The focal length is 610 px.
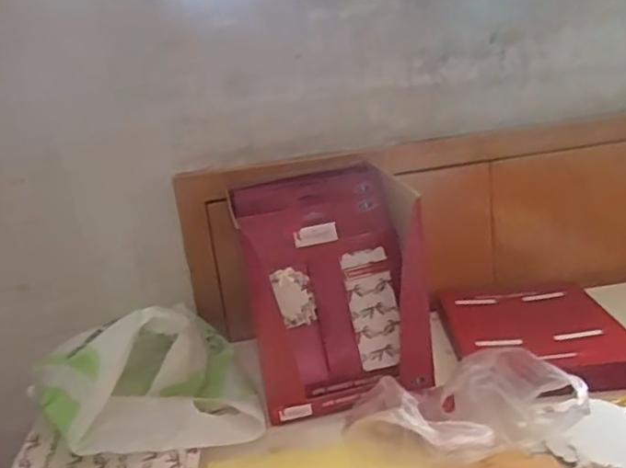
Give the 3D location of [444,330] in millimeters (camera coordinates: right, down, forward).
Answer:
(188, 139, 882)

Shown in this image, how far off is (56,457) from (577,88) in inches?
35.09

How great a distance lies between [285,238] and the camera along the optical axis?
2.604 feet

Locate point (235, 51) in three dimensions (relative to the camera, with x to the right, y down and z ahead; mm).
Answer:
(-106, -249, 837)

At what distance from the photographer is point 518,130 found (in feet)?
3.191

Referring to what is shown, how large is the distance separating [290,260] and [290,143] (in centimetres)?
20.3

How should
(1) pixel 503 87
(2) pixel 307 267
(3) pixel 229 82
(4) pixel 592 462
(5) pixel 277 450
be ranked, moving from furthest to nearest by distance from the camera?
(1) pixel 503 87, (3) pixel 229 82, (2) pixel 307 267, (5) pixel 277 450, (4) pixel 592 462

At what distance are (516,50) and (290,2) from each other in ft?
1.149

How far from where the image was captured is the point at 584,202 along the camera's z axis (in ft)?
3.384

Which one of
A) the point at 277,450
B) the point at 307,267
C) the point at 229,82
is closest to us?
the point at 277,450

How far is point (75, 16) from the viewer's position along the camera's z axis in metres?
0.817

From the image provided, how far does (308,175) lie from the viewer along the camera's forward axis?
86.8 cm

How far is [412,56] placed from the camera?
2.996 feet

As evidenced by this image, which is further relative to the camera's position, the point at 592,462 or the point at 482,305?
the point at 482,305

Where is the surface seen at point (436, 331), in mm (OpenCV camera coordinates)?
(178, 141, 886)

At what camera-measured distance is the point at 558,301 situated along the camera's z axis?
2.850 ft

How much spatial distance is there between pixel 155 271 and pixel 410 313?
391 mm

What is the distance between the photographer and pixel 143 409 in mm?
662

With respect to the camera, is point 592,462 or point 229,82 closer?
point 592,462

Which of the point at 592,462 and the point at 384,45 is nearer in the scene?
the point at 592,462

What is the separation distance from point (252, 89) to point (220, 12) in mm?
109

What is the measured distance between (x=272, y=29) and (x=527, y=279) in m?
0.563

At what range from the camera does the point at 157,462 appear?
0.616 metres
